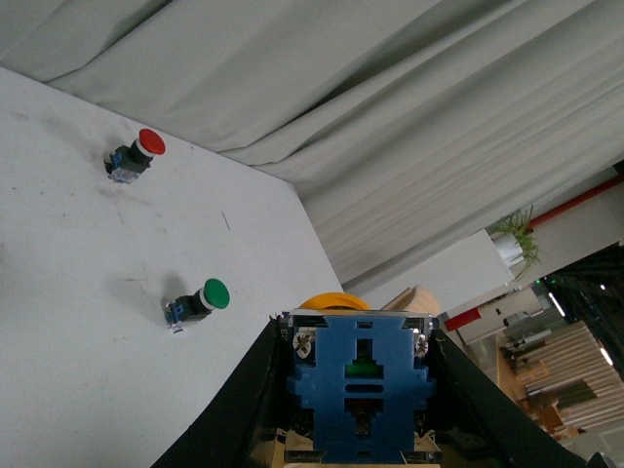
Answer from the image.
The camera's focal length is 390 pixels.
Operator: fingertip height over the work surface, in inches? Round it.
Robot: 12 inches
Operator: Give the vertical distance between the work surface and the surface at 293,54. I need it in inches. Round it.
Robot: 10 inches
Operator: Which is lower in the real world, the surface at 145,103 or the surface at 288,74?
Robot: the surface at 145,103
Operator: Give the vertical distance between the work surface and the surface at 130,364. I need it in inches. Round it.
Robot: 0 inches
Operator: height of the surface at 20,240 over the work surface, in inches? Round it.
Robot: 0 inches
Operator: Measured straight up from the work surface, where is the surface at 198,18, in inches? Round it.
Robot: 8 inches
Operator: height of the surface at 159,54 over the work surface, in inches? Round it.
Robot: 5 inches
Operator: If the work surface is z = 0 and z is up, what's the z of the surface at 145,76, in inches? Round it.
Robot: 3 inches
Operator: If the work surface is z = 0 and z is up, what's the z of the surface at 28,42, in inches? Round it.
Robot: 2 inches
